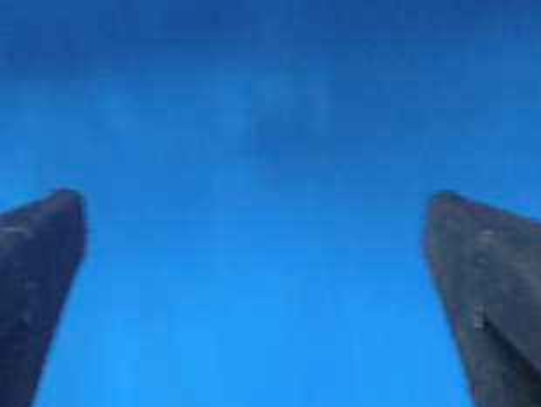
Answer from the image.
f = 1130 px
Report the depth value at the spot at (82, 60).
197 millimeters.
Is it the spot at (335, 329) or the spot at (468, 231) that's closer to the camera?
The spot at (468, 231) is nearer the lens.
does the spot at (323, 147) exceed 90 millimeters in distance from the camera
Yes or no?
yes
